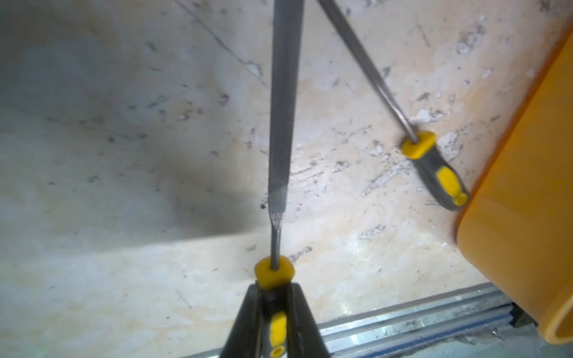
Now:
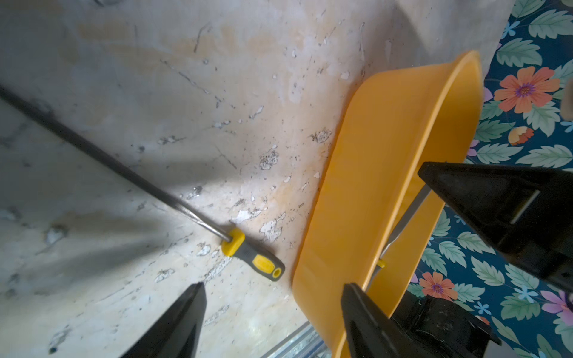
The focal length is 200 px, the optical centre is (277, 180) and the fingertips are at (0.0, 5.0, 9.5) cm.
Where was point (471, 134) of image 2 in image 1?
out of view
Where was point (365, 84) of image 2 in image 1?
out of view
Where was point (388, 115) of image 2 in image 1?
out of view
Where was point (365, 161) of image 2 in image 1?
out of view
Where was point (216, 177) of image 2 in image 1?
[407, 56]
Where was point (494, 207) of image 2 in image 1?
out of view
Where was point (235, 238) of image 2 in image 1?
[422, 138]
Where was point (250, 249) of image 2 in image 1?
[437, 156]
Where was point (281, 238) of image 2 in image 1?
[457, 160]
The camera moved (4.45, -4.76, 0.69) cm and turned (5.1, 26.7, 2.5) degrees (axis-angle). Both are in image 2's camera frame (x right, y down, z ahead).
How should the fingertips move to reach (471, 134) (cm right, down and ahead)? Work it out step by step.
In image 1: out of view, so can't triangulate
Estimated depth ≈ 19.5 cm
Right of the camera ≈ 19.0 cm
Down from the camera ≈ -4.2 cm
From the fingertips = (right, down, depth) - fingertips = (19.0, -4.2, 19.5) - (0.0, 5.0, 9.5) = (19.0, -9.2, 10.0) cm
If I closed now, would that point be between the fingertips? no
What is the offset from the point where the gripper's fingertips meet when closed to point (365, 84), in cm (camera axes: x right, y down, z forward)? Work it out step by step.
In image 1: out of view, so can't triangulate
Estimated depth ≈ 15.5 cm
Right of the camera ≈ 6.9 cm
Down from the camera ≈ -7.0 cm
From the fingertips = (right, down, depth) - fingertips = (6.9, -7.0, 15.5) - (0.0, 5.0, 9.5) = (6.9, -12.0, 6.0) cm
If I closed now, would that point be between the fingertips? no
